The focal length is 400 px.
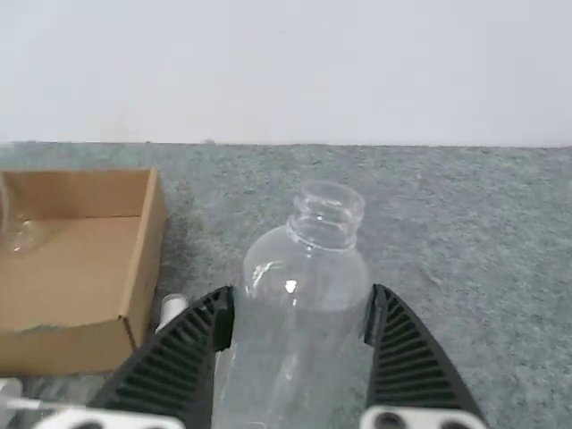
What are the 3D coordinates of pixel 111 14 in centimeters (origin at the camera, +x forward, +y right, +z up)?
(37.7, -17.1, 18.7)

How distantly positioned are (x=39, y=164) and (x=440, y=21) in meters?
0.44

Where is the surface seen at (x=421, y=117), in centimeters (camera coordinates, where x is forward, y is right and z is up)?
(47.9, 15.0, 11.6)

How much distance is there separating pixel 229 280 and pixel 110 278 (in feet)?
0.30

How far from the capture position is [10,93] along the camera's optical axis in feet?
1.35

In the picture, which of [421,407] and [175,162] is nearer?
[421,407]

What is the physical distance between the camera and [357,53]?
42.4cm

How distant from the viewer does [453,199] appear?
41.4cm

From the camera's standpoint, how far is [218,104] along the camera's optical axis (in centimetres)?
44.3

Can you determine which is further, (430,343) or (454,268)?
(454,268)

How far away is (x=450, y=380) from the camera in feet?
0.28

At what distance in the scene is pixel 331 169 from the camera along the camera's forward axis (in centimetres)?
44.1

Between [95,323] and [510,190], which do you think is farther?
[510,190]

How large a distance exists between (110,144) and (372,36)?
30.9 cm

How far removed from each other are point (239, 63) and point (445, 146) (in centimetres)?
27.0

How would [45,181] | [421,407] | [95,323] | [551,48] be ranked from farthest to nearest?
[551,48] > [45,181] > [95,323] > [421,407]

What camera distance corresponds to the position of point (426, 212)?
395mm

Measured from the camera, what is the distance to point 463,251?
35.6cm

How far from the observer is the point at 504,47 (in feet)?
1.43

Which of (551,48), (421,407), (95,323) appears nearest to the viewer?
(421,407)

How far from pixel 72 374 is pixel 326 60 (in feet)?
1.18

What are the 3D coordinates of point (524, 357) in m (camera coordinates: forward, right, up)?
(0.280, 0.159, -0.098)

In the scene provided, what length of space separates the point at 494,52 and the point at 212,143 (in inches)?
12.90
